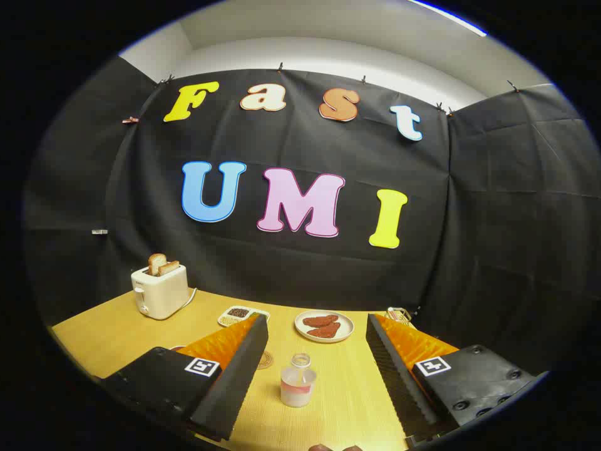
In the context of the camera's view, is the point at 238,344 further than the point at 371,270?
No

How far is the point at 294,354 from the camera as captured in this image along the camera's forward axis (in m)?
0.44

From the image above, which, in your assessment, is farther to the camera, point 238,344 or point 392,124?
point 392,124

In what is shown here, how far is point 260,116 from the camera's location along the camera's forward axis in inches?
34.49

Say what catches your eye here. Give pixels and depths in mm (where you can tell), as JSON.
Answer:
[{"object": "toaster", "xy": [160, 291], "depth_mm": 497}, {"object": "table", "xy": [103, 338]}, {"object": "coaster", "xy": [264, 359]}, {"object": "plate", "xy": [324, 326], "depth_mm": 597}, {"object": "bottle", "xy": [298, 379], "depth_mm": 240}]

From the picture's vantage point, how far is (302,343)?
0.50m

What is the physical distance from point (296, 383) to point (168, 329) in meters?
0.47

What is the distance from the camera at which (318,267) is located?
0.88 m

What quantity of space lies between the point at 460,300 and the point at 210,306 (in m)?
1.15

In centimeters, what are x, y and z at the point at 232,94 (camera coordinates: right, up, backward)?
(-40.0, 82.9, -86.9)

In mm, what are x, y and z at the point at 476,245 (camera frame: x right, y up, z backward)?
(848, -101, -724)

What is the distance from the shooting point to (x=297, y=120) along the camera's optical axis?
34.74 inches

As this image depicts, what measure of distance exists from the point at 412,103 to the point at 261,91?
0.90 meters

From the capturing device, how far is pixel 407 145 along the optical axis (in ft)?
2.97

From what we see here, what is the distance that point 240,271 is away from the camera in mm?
873

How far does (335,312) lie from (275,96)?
120.1 centimetres

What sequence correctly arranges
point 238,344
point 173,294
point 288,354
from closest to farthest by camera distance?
point 238,344 → point 288,354 → point 173,294

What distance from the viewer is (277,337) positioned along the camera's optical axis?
52.1cm
